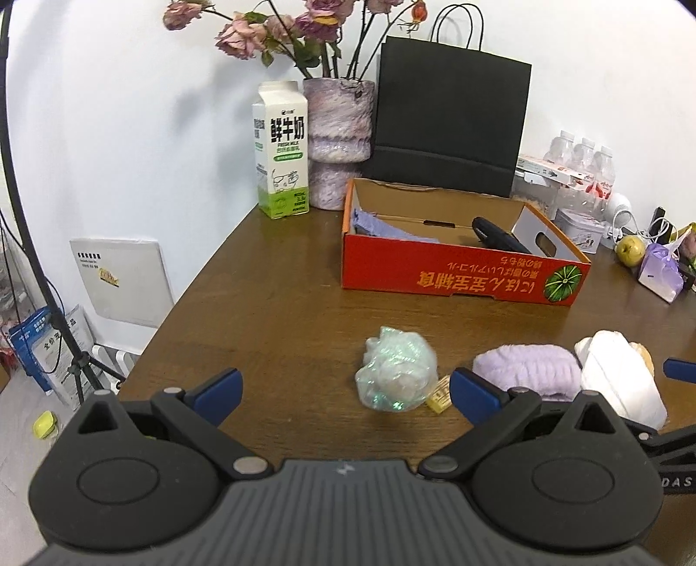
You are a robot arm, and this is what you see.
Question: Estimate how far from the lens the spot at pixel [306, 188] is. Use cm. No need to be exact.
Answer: ~54 cm

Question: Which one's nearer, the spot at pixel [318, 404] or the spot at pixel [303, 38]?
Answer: the spot at pixel [318, 404]

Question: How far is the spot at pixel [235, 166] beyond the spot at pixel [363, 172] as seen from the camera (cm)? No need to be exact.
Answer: ~10 cm

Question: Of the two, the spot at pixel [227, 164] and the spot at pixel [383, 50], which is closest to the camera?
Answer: the spot at pixel [383, 50]

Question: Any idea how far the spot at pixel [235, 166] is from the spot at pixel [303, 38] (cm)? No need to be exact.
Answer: ~33 cm

